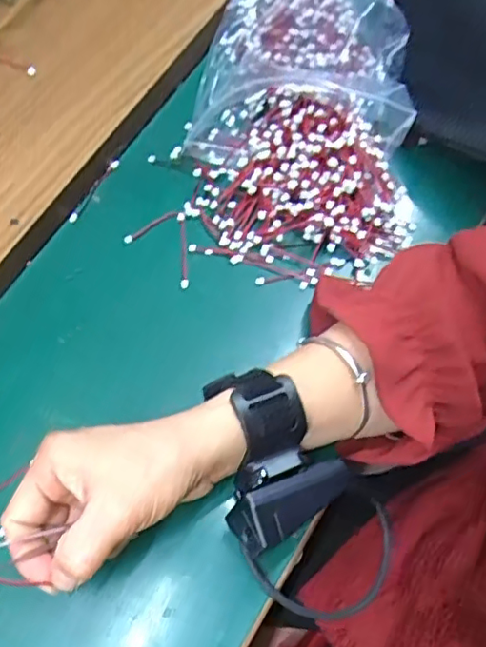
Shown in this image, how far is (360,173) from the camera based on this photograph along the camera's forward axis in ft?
1.406

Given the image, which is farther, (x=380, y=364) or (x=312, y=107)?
(x=312, y=107)

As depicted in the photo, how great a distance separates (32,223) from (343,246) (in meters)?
0.210

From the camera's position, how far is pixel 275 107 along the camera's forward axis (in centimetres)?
46.3

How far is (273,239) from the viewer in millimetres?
429

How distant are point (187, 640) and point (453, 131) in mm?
376

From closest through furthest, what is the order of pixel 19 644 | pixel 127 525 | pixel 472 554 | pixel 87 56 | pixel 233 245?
pixel 127 525
pixel 19 644
pixel 472 554
pixel 233 245
pixel 87 56

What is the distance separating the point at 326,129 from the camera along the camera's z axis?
1.432ft

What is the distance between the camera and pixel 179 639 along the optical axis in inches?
12.12

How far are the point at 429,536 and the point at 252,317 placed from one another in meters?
0.217

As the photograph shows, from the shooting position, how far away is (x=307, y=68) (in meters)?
0.463

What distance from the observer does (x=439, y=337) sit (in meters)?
0.332

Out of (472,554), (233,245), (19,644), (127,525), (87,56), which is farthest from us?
(87,56)

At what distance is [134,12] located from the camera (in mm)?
494

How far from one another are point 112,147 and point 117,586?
0.988 feet

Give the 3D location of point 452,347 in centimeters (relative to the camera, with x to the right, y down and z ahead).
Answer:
(11.3, 1.5, 32.9)

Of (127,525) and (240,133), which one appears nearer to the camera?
(127,525)

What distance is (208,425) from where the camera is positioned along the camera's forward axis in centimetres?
29.3

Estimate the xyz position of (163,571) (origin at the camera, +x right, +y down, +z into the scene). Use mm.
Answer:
(-46, 144, 323)

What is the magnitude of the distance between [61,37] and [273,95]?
16.2 centimetres

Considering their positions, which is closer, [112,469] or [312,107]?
[112,469]

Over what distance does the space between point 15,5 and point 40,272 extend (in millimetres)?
210

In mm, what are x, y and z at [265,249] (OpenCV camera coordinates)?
(15, -49, 426)
